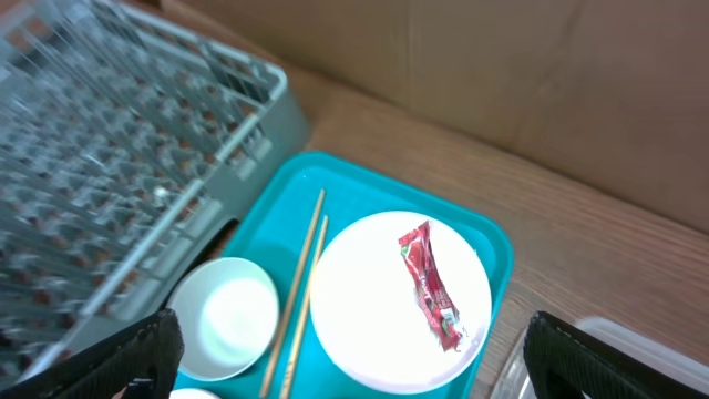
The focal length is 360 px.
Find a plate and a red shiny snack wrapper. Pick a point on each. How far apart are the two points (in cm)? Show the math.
Plate: pixel (378, 338), depth: about 37.3 cm
Red shiny snack wrapper: pixel (437, 305), depth: about 37.6 cm
Gap across the image: about 7.0 cm
Depth gap = 37.6 - 37.3 = 0.3 cm
Total distance = sqrt(gap across the image^2 + depth gap^2) = sqrt(7.0^2 + 0.3^2) = 7.0 cm
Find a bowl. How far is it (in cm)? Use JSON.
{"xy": [223, 300], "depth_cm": 41.3}
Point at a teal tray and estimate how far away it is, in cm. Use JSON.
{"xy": [362, 193], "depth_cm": 45.4}
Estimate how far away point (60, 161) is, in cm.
50.6
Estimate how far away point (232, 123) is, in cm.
52.8
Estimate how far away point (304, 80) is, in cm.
56.0
